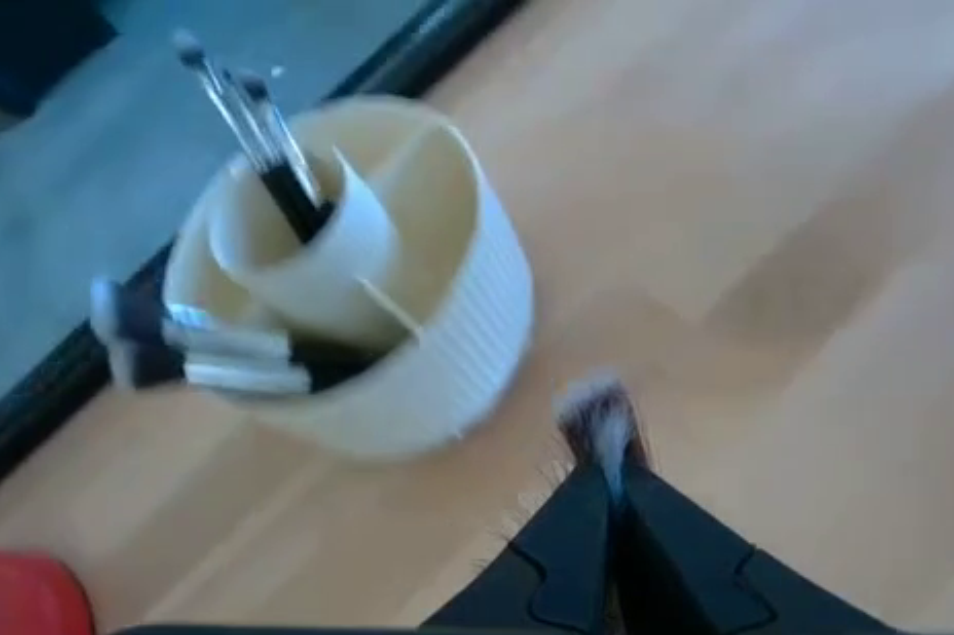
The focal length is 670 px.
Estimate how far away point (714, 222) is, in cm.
33.3
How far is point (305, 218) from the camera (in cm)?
26.5
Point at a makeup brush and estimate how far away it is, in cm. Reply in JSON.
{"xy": [144, 366], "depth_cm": 24.7}
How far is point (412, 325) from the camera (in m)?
0.244
